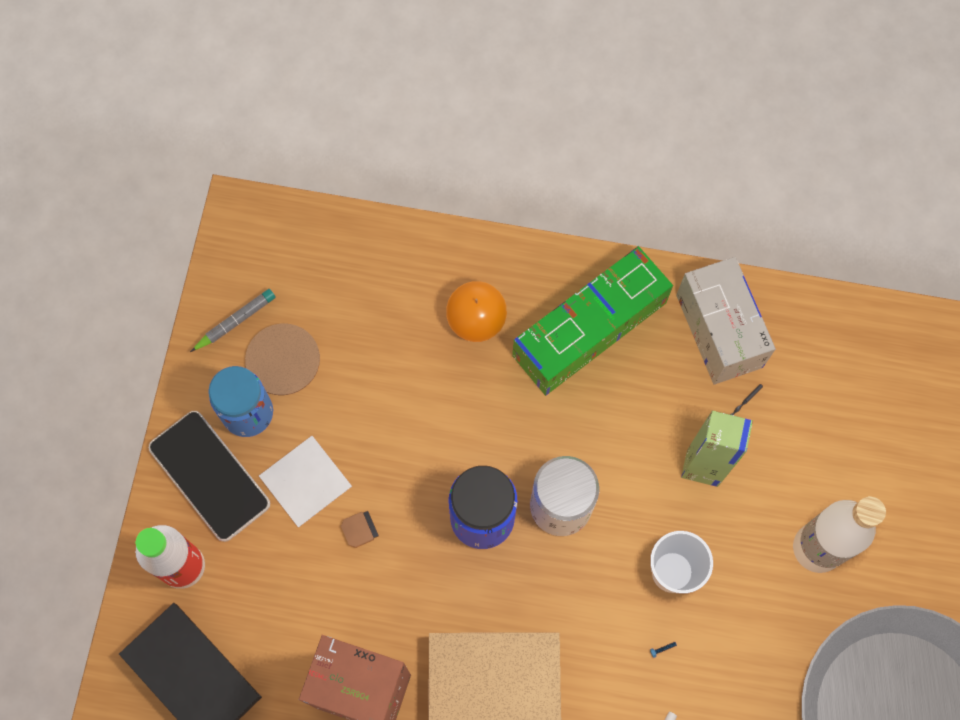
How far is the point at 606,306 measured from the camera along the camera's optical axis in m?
1.669

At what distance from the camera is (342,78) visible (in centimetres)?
265.9

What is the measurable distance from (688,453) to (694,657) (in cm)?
23.7

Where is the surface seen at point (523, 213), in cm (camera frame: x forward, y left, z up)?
(257.9, -8.0, 27.1)

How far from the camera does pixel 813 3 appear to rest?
2.709 meters

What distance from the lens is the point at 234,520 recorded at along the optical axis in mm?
1653

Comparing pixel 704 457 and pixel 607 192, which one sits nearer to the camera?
pixel 704 457

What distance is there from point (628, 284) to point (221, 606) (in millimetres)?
614

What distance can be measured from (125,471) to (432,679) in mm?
1047

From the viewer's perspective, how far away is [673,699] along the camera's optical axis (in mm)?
1603

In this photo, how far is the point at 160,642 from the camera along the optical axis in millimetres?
1598

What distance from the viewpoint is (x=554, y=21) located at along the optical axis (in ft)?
8.846

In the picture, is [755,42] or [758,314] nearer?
[758,314]

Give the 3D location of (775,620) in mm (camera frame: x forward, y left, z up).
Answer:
(1629, -345, -304)

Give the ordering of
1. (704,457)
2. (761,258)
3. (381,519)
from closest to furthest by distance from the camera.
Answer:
(704,457) < (381,519) < (761,258)

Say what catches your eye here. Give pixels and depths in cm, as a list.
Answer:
- box (188, 670): 158.9 cm
- bottle (838, 534): 149.6 cm

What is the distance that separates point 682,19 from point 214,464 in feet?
4.832

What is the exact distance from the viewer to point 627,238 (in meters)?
2.565
